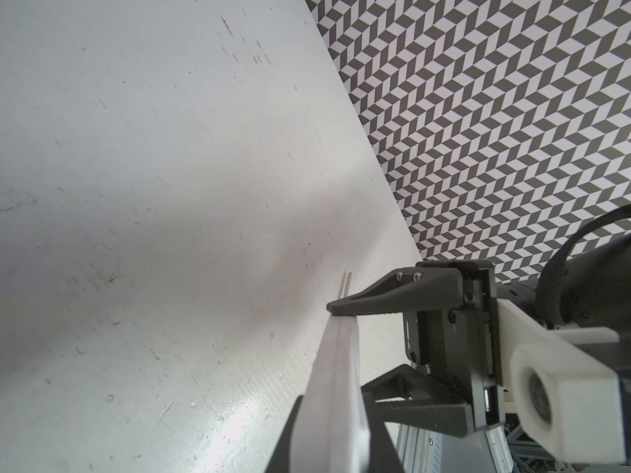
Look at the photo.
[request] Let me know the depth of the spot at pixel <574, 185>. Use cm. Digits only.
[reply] 55.6
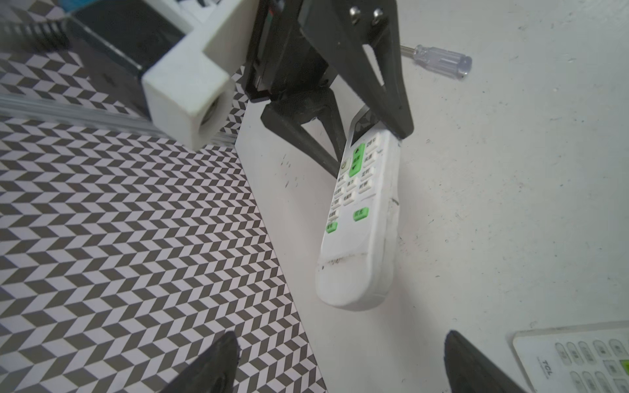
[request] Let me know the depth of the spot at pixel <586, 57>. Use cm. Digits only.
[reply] 19.2
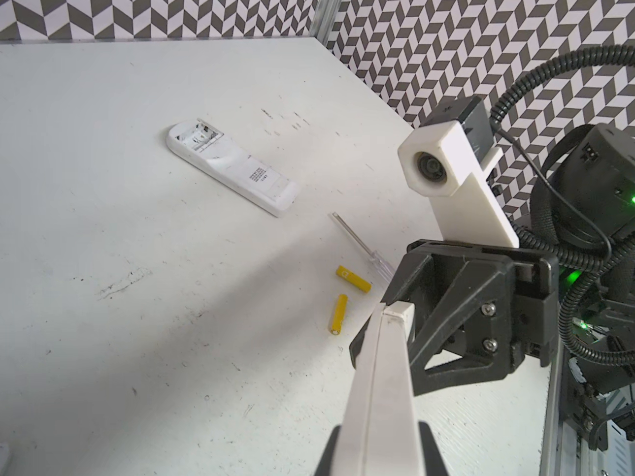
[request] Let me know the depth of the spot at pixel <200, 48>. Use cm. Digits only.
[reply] 54.6
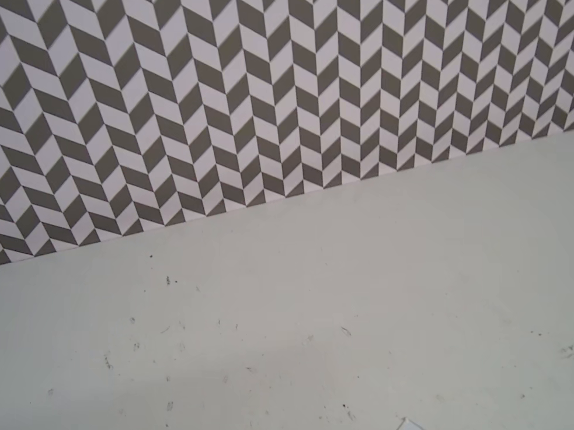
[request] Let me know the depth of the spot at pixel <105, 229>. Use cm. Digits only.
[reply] 46.3
